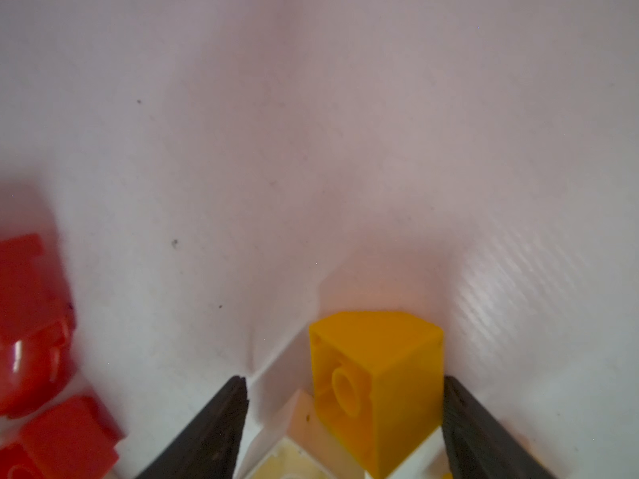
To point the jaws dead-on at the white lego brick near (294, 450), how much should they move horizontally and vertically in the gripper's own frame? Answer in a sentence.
Move 12 millimeters left and 1 millimeter down.
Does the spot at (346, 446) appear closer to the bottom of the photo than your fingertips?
Yes.
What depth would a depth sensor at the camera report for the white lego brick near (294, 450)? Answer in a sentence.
The camera is 80 millimeters from the white lego brick near (294, 450).
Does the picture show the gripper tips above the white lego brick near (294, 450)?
Yes.
